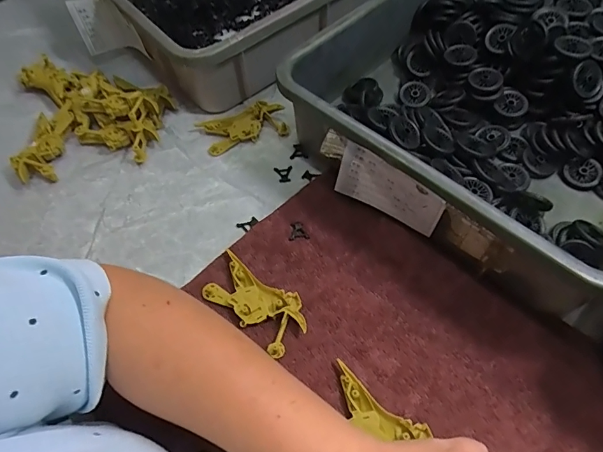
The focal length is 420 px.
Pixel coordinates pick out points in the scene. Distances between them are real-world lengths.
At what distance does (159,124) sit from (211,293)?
0.848 ft

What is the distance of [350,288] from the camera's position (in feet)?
1.29

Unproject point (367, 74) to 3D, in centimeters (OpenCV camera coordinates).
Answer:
(8.4, -19.4, 53.6)

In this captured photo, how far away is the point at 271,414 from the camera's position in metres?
0.25

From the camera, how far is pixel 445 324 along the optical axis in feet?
1.21

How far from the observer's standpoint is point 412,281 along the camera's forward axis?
390 millimetres

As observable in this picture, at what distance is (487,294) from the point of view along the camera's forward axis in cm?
37.8

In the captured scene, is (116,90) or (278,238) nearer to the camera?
(278,238)

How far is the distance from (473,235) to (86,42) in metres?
0.64

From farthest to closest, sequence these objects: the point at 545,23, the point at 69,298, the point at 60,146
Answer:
1. the point at 60,146
2. the point at 545,23
3. the point at 69,298

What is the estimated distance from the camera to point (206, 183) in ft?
1.57

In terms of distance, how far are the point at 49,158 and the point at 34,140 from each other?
0.120 ft

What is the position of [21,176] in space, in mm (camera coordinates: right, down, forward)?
(-328, -58, 490)

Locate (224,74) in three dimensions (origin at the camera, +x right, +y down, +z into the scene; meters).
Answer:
(-0.091, -0.179, 0.496)

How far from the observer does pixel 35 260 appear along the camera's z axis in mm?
262

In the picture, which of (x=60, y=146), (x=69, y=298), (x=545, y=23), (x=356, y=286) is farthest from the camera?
(x=60, y=146)

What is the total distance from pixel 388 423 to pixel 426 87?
38.5 centimetres

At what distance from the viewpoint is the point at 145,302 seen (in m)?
0.28

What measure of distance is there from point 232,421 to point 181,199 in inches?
10.72

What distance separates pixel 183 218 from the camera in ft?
1.48

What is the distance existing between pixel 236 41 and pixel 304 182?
0.17 metres

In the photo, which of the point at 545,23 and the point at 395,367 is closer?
the point at 395,367

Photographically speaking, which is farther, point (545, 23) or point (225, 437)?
point (545, 23)
